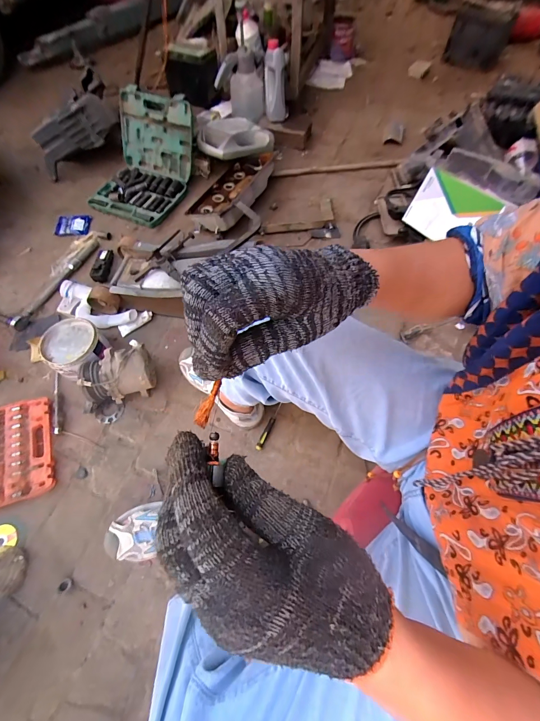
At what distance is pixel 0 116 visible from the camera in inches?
58.49

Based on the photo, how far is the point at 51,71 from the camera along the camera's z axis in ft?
5.894

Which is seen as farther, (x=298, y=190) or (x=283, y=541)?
(x=298, y=190)

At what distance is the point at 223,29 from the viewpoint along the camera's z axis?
1383 millimetres

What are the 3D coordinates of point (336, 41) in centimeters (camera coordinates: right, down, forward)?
(37.5, -178.7, 176.2)

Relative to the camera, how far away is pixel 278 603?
0.436 ft

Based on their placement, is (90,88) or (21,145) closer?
(21,145)

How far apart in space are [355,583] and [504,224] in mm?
329

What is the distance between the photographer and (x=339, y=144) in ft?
4.633

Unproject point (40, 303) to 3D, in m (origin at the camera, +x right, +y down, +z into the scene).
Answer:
(-0.746, -0.184, 1.020)

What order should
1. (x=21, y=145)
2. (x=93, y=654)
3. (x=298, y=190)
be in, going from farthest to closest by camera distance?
1. (x=21, y=145)
2. (x=298, y=190)
3. (x=93, y=654)

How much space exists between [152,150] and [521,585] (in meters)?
1.595

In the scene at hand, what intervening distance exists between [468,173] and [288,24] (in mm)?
1511

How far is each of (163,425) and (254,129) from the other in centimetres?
122.4

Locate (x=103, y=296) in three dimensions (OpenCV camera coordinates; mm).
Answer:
(-488, -188, 922)

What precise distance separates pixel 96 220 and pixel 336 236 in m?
0.914

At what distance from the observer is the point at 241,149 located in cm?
122.3

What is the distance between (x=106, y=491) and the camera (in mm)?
763

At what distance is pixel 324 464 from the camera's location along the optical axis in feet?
2.587

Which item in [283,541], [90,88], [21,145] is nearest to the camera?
[283,541]

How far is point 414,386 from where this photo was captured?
15.90 inches

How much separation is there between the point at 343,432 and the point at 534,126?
62.57 inches

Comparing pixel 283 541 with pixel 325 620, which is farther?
pixel 283 541
